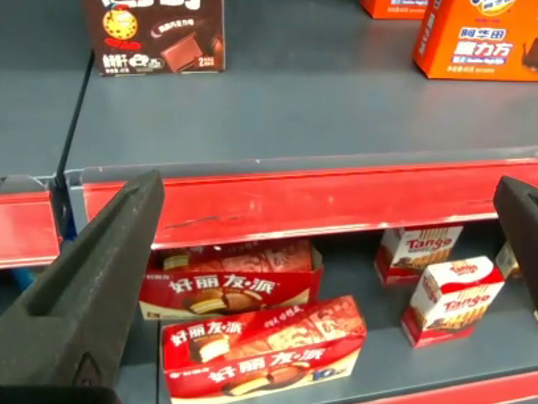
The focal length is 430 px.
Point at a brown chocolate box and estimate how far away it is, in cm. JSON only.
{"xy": [151, 0], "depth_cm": 28.1}
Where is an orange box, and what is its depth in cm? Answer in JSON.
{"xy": [529, 20], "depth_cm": 32.3}
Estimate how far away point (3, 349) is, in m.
0.07
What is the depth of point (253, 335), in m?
0.48
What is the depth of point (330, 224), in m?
0.28
